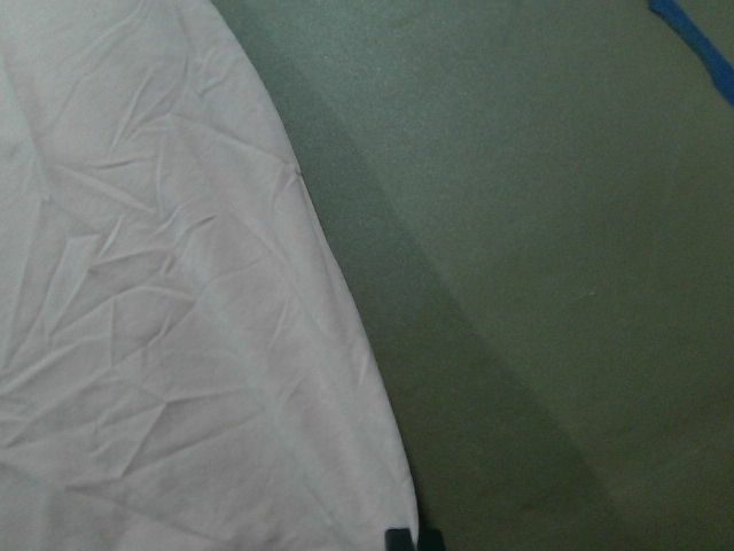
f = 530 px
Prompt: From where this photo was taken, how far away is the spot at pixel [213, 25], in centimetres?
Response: Depth: 24.2 centimetres.

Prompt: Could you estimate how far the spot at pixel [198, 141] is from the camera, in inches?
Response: Its depth is about 9.1 inches.

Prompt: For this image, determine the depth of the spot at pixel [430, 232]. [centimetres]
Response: Looks like 20.7 centimetres.

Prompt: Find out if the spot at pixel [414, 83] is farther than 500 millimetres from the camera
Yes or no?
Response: no

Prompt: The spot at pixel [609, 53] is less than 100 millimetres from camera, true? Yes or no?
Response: no

